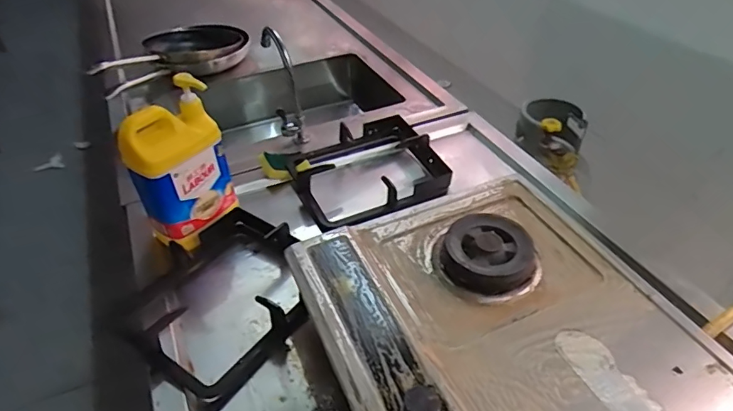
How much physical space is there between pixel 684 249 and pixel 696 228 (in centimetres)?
8.0

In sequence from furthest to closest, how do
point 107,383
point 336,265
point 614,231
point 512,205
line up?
point 614,231
point 107,383
point 512,205
point 336,265

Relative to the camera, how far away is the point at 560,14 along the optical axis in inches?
59.58

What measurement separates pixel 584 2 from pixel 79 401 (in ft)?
6.689

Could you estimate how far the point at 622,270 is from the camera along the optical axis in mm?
675

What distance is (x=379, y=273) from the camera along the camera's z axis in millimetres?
695

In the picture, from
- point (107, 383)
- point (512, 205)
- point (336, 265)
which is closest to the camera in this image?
point (336, 265)

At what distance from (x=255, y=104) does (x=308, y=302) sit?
0.964 metres

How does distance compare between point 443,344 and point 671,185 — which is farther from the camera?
point 671,185

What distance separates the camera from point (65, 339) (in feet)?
5.838

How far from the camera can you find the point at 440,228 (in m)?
0.768

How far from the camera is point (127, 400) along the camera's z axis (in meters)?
1.571

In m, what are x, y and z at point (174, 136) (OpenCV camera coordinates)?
(-0.299, -0.107, 0.763)

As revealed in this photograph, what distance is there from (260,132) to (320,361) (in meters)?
0.871

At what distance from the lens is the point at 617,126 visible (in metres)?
1.612

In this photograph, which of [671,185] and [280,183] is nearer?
[280,183]

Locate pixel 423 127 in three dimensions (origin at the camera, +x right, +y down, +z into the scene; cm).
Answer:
(13.4, -18.2, 114.1)

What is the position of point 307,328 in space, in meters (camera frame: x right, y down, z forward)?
(-0.091, 0.188, 0.748)

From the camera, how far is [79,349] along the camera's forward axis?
5.695ft

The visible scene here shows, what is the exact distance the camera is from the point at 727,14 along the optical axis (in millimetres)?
1462

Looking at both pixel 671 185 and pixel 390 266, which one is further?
pixel 671 185

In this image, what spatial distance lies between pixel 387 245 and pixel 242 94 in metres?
0.895

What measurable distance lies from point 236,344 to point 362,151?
0.501 m
